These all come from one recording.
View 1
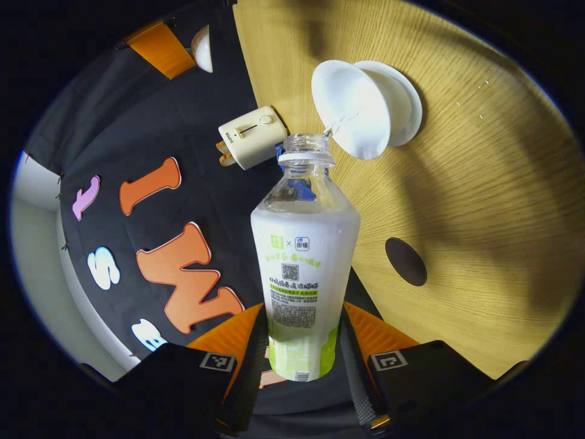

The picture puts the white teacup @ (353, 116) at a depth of 0.115 metres.
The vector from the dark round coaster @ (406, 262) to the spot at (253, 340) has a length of 0.253 metres.
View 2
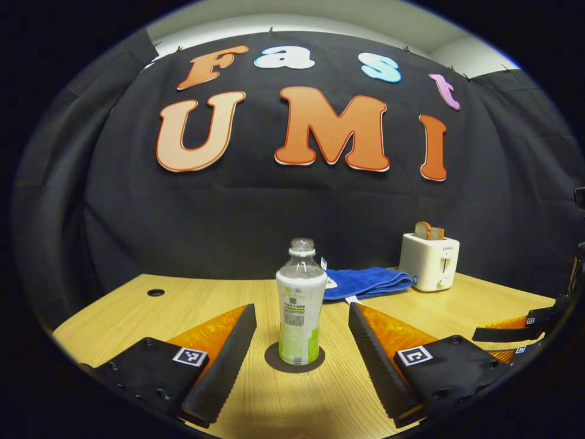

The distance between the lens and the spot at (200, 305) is 0.354 metres.
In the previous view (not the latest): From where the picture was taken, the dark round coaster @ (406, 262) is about 0.251 metres away.
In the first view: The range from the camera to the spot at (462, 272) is 0.137 metres.
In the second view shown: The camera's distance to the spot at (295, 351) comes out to 0.184 metres.
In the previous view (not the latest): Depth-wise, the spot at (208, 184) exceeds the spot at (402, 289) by 0.255 metres.
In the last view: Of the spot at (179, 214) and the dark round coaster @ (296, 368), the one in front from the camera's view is the dark round coaster @ (296, 368).
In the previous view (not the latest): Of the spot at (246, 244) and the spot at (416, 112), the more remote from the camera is the spot at (246, 244).
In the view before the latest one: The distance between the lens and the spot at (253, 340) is 0.086 metres.
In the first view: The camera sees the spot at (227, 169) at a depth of 0.581 metres.
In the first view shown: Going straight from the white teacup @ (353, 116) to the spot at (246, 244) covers 0.493 metres.
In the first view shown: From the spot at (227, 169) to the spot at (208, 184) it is 0.082 metres.
